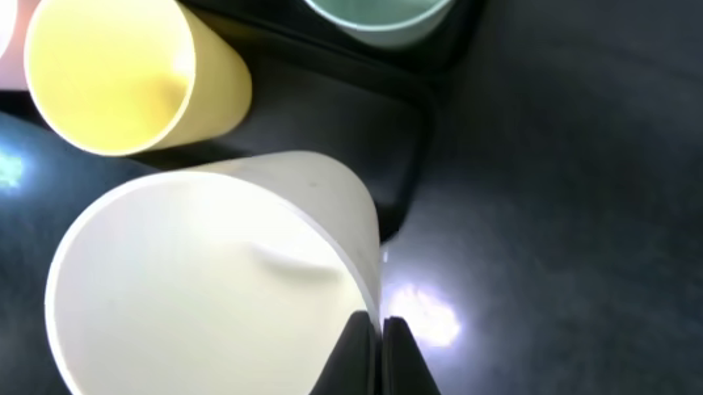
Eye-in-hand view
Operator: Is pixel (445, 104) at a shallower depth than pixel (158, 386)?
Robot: nope
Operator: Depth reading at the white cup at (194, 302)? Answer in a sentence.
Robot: The camera is separated from the white cup at (194, 302) by 0.139 metres.
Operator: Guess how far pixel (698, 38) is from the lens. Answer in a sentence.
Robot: The picture puts pixel (698, 38) at a depth of 0.220 metres.
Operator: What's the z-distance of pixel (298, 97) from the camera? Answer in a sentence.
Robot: The camera is separated from pixel (298, 97) by 0.258 metres.
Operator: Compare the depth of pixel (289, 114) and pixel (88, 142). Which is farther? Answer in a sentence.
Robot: Looking at pixel (289, 114) and pixel (88, 142), the one further back is pixel (289, 114).
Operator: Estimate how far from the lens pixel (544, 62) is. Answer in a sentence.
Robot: From the lens, pixel (544, 62) is about 0.234 metres away.
